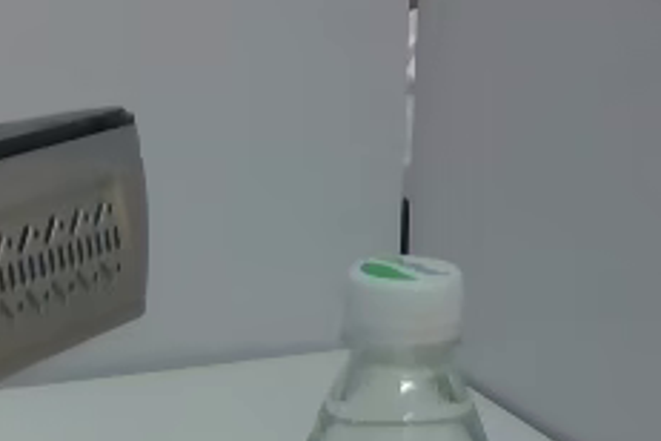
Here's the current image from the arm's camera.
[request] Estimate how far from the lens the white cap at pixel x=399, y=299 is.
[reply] 45.1 cm.
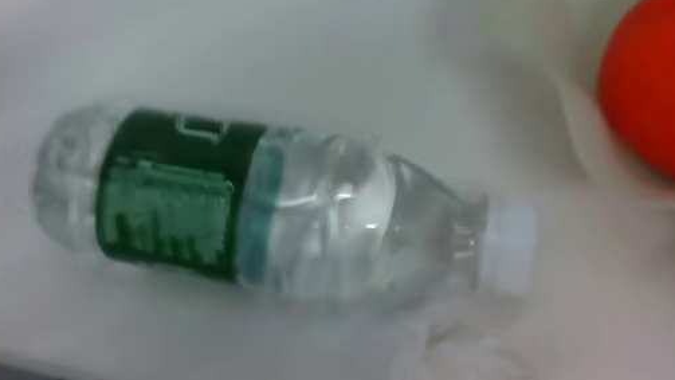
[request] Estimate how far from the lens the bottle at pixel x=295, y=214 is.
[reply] 27.0 cm.
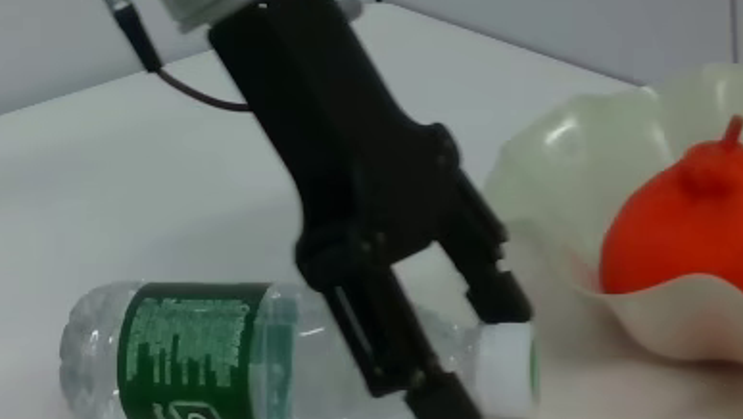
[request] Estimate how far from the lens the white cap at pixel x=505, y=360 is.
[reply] 39.7 cm.
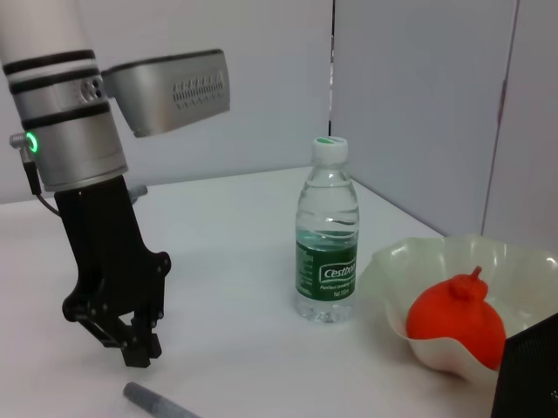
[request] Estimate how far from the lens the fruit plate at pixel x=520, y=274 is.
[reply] 53.3 cm.
